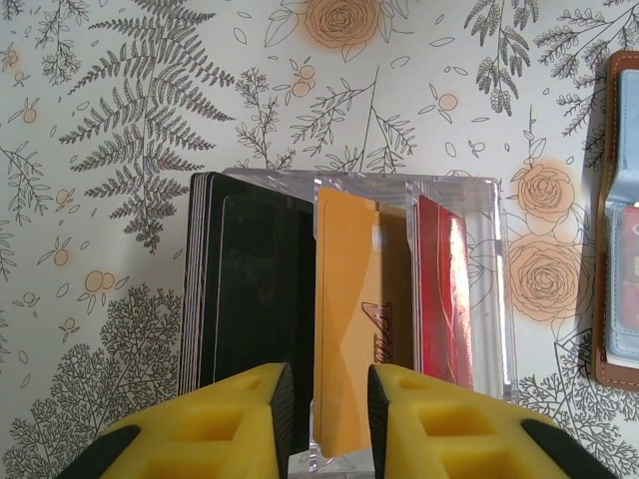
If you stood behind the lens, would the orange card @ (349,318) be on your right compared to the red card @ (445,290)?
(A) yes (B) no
(B)
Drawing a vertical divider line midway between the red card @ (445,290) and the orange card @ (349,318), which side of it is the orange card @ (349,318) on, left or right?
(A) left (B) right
(A)
